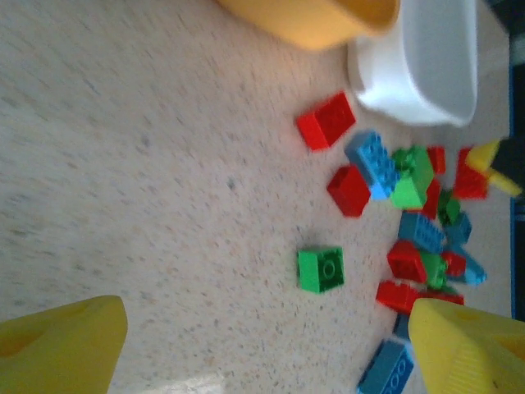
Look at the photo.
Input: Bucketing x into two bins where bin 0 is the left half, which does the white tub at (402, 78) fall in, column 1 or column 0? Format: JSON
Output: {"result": "column 1"}
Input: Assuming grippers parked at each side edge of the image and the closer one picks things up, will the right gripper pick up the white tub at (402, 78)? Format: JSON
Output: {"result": "yes"}
